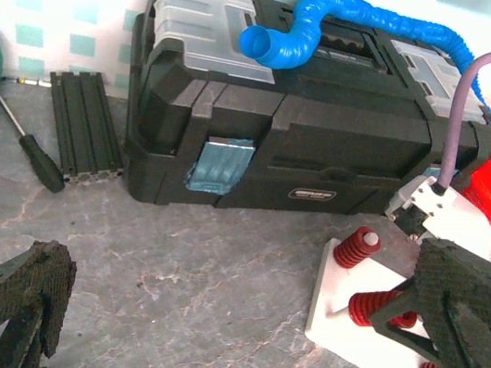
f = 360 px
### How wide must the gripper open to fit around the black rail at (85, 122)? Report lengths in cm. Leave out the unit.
6.0

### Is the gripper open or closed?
The gripper is open, with its fingers far apart.

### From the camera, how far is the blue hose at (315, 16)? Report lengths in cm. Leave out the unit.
34.5

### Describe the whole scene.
A large black toolbox with a blue latch sits on a grey, marbled surface, with a bright blue ribbed hose lying across its top. To the left are a screwdriver and a black ridged piece. To the right are red ribbed parts on a white base, and dark gripper fingers show at both lower edges.

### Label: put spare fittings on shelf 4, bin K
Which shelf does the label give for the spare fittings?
Shelf 4

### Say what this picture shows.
It shows a black toolbox with a blue hose on top, surrounded by a screwdriver and some red and white parts on a grey surface.

